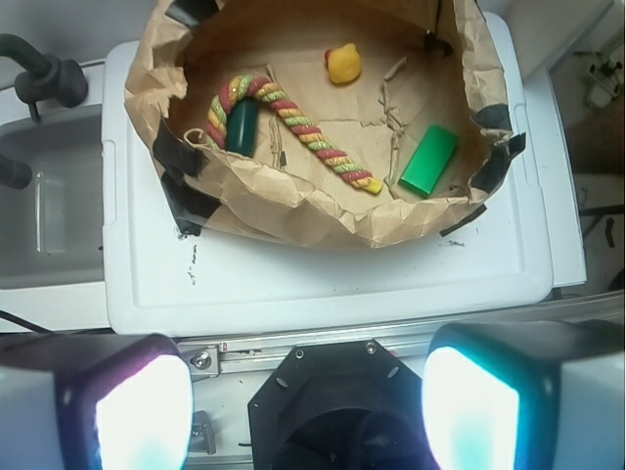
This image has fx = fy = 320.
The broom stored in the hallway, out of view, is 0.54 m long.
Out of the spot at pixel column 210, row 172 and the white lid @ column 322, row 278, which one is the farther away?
white lid @ column 322, row 278
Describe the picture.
An open brown paper bag holding a twisted candy-cane-shaped rope, a yellow toy duck, a green block and a dark green object sits on a white plastic surface beside a grey sink, with a gripper at the bottom edge.
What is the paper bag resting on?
A white plastic surface
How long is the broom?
The broom is 0.54 m long.
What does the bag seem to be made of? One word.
Paper
